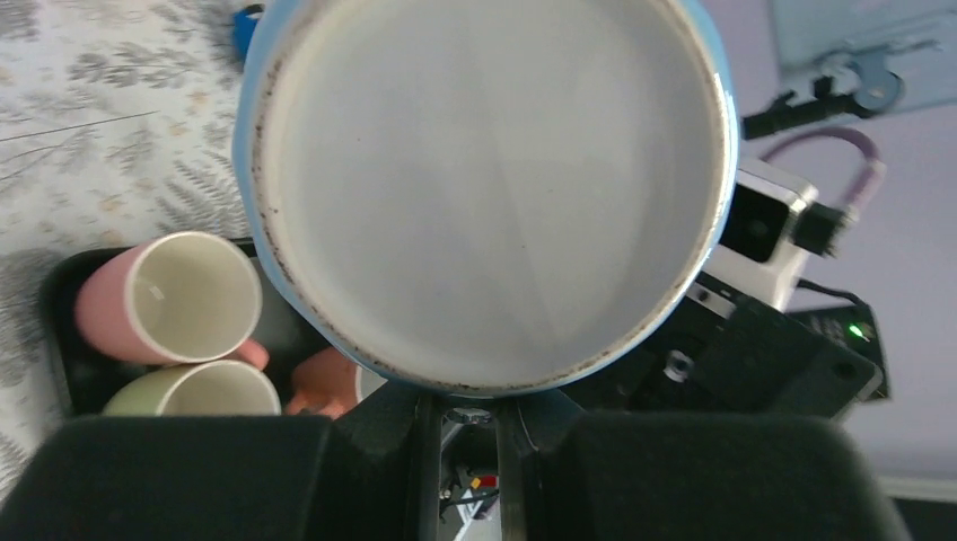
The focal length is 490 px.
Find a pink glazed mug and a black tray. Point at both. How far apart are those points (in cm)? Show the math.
Pink glazed mug: pixel (170, 299), depth ~ 35.1 cm
Black tray: pixel (90, 374), depth ~ 32.6 cm
Gap across the image ~ 6.4 cm
Depth gap = 35.1 - 32.6 = 2.5 cm
Distance = sqrt(gap across the image**2 + depth gap**2) = sqrt(6.4**2 + 2.5**2) = 6.9 cm
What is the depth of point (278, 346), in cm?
45.7
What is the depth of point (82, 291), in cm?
30.1
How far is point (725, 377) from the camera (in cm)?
23.1
